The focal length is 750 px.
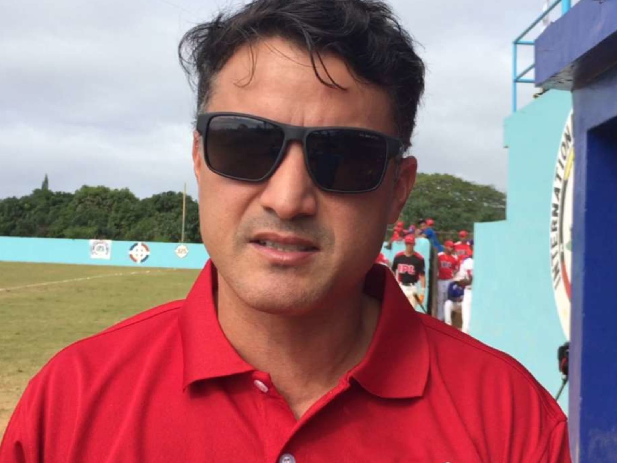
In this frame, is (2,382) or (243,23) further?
(2,382)

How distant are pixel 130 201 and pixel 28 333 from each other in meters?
49.7

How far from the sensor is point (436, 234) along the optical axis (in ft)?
76.7

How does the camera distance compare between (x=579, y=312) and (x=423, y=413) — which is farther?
(x=579, y=312)

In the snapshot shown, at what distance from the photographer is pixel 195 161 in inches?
74.1

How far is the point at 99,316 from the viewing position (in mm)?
14155

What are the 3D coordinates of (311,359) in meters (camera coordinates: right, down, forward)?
(0.01, 0.30, 1.75)

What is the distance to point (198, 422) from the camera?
5.23 feet

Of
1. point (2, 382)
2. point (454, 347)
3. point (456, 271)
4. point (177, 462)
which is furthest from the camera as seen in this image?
point (456, 271)

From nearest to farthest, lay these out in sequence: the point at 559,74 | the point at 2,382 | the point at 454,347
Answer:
1. the point at 454,347
2. the point at 559,74
3. the point at 2,382

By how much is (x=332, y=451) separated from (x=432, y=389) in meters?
0.28

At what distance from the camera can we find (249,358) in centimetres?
177

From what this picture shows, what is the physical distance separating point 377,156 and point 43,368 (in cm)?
85

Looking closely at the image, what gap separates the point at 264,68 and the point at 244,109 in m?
0.10

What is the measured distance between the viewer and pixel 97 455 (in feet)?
5.07

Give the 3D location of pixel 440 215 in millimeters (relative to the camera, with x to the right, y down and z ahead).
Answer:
(10976, -1324, 61663)

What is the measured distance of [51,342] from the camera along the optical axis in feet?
35.3

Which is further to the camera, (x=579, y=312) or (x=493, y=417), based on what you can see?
(x=579, y=312)

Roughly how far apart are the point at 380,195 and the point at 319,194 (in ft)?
0.54

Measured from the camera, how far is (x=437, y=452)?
1.60 metres

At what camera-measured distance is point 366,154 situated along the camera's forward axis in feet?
5.34

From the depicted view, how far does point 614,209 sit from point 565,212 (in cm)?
301

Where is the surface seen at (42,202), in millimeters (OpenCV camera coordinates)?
(-21127, -2319, 60641)
